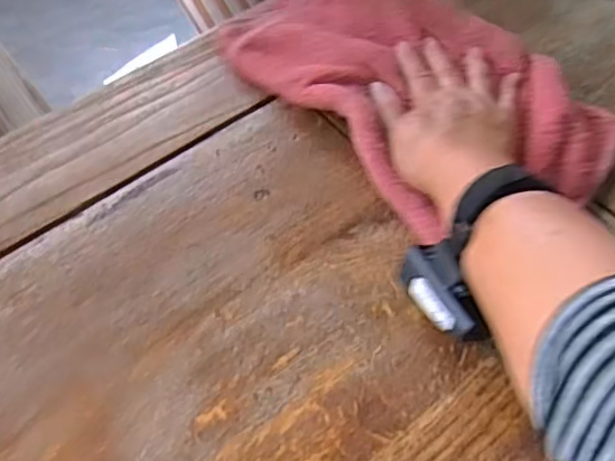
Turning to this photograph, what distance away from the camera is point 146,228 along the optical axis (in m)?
0.515

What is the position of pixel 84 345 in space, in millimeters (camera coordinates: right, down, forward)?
(-155, 80, 464)

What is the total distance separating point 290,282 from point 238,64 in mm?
218

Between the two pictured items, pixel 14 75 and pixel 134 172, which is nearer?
pixel 134 172

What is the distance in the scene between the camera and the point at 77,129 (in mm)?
572

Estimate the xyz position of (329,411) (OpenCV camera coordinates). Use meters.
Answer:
(0.015, 0.118, 0.428)

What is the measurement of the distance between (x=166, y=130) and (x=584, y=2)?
1.377 feet

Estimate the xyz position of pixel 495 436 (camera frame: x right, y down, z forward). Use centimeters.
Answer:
(11.9, 13.1, 41.2)

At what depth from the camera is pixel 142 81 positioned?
600 millimetres

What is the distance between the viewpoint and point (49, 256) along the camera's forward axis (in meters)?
0.505

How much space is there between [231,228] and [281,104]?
0.445 feet

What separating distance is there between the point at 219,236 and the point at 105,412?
14.9 cm

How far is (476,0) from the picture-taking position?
25.53 inches

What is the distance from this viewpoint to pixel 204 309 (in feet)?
1.553

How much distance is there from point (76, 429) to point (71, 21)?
175.7cm

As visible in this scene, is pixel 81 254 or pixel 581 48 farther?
pixel 581 48

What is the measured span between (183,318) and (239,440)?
0.320 feet

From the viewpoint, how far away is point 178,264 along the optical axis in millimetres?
494

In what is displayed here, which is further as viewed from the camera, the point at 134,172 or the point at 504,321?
the point at 134,172

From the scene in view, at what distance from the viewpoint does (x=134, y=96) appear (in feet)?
1.934

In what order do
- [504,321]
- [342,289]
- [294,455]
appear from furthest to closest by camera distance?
[342,289] > [294,455] > [504,321]

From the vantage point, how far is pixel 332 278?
0.483 m

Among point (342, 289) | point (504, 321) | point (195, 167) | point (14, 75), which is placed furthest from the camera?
point (14, 75)
